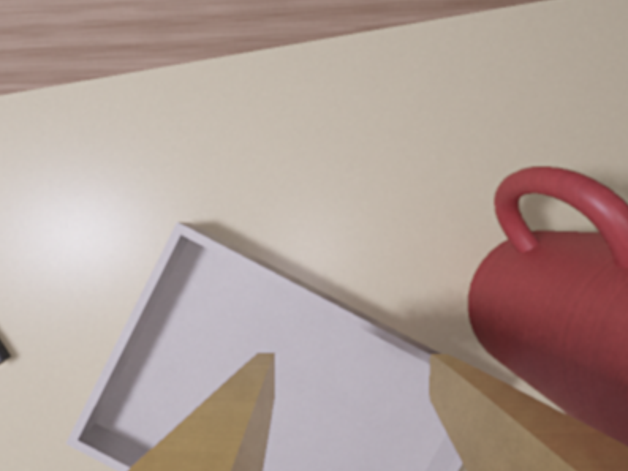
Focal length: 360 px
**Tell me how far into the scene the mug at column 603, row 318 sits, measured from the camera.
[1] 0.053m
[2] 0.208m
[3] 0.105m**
3

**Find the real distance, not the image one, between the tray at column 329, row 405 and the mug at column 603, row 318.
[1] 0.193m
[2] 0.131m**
2

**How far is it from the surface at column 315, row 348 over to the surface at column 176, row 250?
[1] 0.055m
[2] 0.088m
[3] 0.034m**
2

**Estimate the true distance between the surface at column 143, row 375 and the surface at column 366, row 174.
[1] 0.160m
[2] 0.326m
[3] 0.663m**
1

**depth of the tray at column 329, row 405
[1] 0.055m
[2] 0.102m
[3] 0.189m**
3

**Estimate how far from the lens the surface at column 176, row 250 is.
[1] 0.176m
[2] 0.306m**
1

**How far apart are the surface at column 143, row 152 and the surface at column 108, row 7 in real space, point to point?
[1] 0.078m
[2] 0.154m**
1

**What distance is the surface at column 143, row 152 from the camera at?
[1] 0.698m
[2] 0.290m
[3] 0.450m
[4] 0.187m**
4

